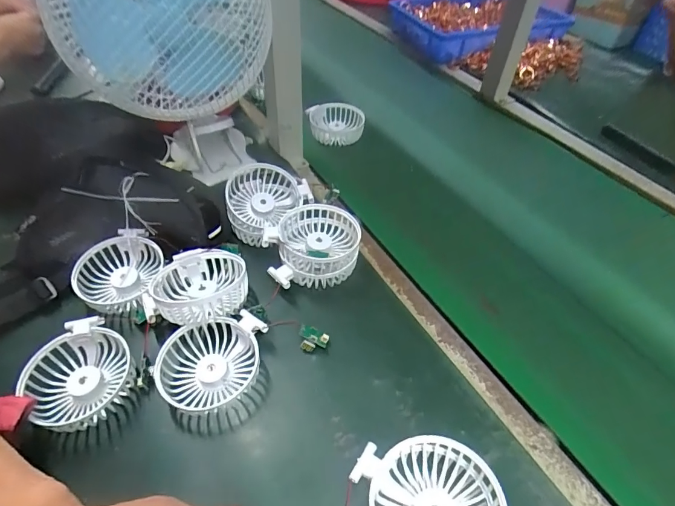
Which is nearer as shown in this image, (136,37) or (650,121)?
(136,37)

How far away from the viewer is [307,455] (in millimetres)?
344

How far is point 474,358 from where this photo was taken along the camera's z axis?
0.41 meters

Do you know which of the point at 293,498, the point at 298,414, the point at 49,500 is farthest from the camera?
the point at 298,414

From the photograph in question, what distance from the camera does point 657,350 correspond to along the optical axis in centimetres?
42.3

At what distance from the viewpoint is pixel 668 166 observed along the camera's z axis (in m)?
0.64

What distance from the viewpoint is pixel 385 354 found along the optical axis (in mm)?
401

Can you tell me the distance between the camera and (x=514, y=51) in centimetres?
70.0

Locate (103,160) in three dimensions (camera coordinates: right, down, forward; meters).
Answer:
(-0.270, -0.107, 0.467)

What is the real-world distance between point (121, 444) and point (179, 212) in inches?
9.19

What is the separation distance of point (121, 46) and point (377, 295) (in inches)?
14.55

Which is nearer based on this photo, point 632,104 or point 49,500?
point 49,500

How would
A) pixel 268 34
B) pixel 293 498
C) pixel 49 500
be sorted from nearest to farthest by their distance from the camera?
pixel 49 500, pixel 293 498, pixel 268 34

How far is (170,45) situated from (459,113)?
1.963ft

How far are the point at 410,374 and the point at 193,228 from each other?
278 mm

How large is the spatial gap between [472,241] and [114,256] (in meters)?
0.45

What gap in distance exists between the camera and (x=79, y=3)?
1.255 feet

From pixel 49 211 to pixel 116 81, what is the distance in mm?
162

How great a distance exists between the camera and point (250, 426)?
1.220ft

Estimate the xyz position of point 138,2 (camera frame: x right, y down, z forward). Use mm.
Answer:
(-197, -248, 402)

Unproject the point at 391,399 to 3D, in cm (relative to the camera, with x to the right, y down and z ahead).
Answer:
(5.0, 13.5, 37.5)

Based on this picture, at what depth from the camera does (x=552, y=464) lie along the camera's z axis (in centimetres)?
34.5
